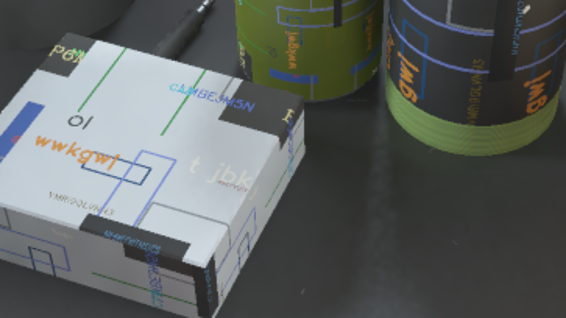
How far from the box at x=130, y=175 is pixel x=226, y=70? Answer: 87 mm
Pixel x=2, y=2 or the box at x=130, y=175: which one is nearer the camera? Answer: The box at x=130, y=175
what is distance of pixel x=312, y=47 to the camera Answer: 429 mm
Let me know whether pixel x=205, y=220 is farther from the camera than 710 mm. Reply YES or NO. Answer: NO
